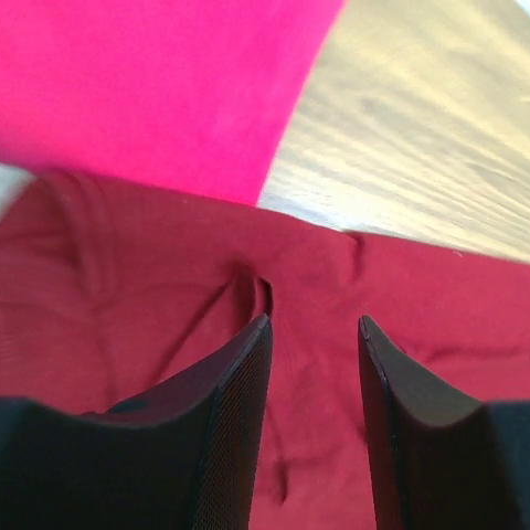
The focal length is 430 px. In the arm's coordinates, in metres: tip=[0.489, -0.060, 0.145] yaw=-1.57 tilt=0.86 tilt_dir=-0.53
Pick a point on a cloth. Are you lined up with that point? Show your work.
Cloth: pixel (110, 282)
Going straight down, the gripper lands at: (220, 276)
Gap right in the picture ≈ -0.055 m
Gap up in the picture ≈ 0.003 m
Picture right, in the arm's axes = (cos(yaw), sin(yaw)) = (cos(-1.57), sin(-1.57)) = (0.001, -1.000)
Picture up, in the arm's axes = (-sin(yaw), cos(yaw)) = (1.000, 0.001)
Move = gap right × picture right + gap up × picture up = -0.055 × (0.001, -1.000) + 0.003 × (1.000, 0.001) = (0.003, 0.055) m
Goal = tip + move = (0.489, -0.060) + (0.003, 0.055) = (0.492, -0.005) m
Length of the move = √(0.003² + 0.055²) = 0.055 m
Lined up (within 0.02 m)? 0.055 ≥ 0.02, so no
